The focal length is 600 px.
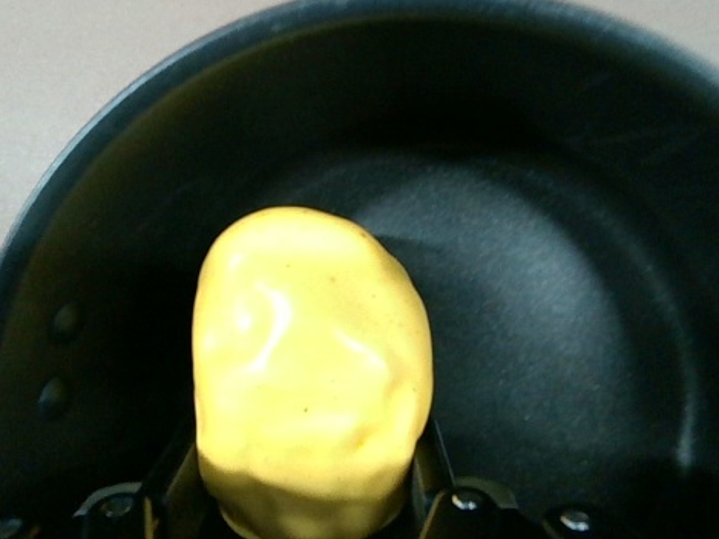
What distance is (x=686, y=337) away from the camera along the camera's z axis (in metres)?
0.163

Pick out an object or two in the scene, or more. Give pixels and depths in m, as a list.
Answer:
- lumpy yellow potato (313, 377): 0.135 m

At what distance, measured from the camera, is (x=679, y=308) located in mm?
162

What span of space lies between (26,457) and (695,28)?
20.9 cm

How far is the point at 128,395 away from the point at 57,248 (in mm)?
56

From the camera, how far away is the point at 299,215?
0.142m

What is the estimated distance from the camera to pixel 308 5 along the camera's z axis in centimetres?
9.5

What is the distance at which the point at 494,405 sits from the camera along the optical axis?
0.593 feet

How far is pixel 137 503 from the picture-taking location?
118mm

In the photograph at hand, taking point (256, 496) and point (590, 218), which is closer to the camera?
point (256, 496)

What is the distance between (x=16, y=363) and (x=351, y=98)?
3.72 inches

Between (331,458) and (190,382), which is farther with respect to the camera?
(190,382)

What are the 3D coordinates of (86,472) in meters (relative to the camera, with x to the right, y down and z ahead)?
(-0.069, 0.051, 0.150)

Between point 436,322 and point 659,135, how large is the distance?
90 millimetres

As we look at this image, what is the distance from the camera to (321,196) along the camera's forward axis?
18.8 cm

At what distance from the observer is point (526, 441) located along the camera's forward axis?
179mm

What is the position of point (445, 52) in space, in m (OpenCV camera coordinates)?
(0.016, -0.041, 0.109)

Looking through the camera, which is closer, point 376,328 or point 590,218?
point 376,328
